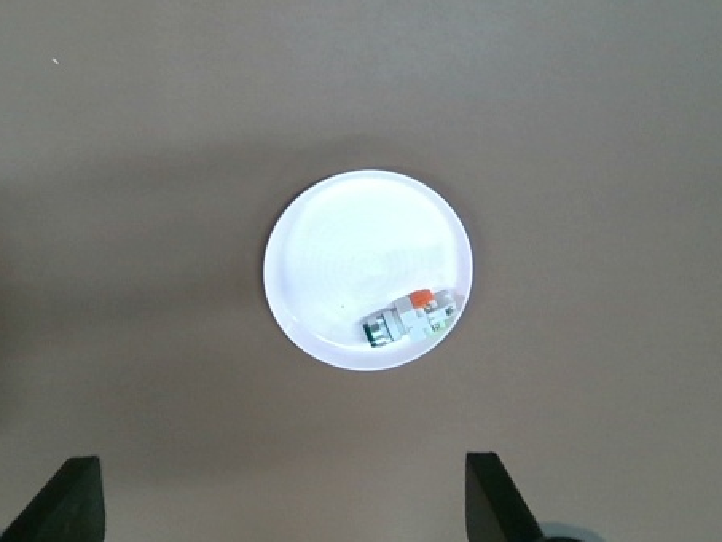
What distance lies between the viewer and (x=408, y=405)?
60.4 centimetres

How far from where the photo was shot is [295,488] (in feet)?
2.037

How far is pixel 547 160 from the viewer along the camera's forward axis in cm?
54.6

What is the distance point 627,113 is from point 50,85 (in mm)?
494

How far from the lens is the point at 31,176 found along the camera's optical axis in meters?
0.515

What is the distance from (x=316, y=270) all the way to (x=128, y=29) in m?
0.258

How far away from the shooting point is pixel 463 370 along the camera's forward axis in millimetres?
598

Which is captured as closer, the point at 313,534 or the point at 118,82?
the point at 118,82

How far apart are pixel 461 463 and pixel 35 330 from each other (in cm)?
42.8

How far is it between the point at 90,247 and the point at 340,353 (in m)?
0.245

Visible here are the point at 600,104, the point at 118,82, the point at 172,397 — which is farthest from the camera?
the point at 172,397

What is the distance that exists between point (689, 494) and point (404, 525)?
293mm

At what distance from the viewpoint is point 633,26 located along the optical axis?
51.9 cm

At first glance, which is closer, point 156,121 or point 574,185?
point 156,121

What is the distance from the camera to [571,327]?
593mm

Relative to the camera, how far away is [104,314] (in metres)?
0.555

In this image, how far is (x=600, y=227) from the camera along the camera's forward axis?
0.568 meters

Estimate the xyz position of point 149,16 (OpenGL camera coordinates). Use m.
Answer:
(-0.174, 0.209, -0.487)

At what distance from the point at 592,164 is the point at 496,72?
11.9cm

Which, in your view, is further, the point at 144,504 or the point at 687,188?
the point at 144,504

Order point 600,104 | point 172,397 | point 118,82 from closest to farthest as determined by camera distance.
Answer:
point 118,82 → point 600,104 → point 172,397

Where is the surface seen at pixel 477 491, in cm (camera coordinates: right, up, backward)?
(2.6, -4.9, -14.2)

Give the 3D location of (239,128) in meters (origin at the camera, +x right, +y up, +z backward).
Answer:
(-0.104, 0.122, -0.518)
